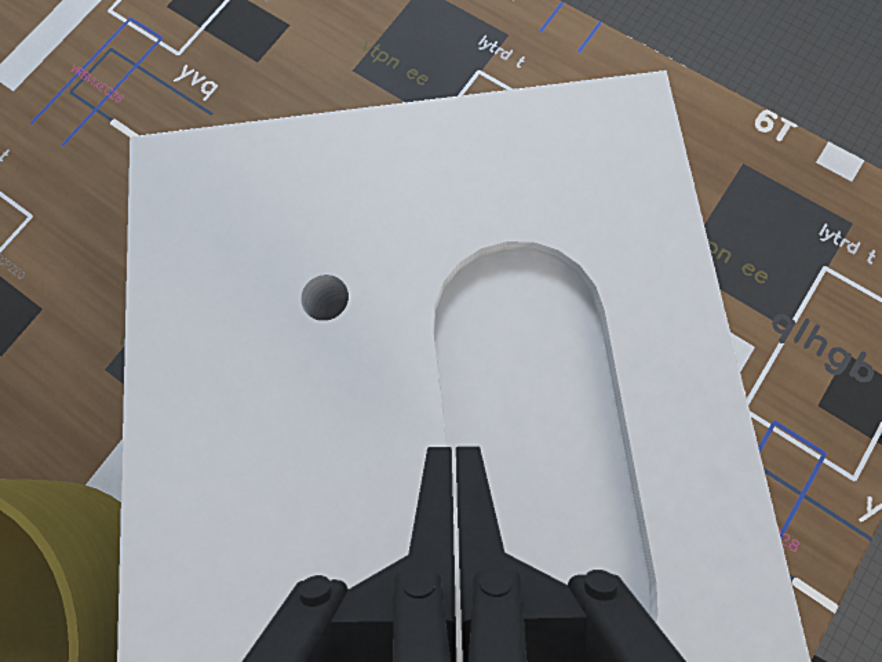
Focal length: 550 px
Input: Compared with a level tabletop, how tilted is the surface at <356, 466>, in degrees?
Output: 0 deg
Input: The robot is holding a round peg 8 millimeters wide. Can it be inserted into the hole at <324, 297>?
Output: yes
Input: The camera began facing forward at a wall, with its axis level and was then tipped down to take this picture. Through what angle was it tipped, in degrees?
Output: 76 deg
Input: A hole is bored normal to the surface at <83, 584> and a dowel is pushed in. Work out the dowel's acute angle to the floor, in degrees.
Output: 1 deg
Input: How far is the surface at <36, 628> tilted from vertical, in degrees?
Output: 90 deg
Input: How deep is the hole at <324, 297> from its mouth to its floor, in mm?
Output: 25 millimeters
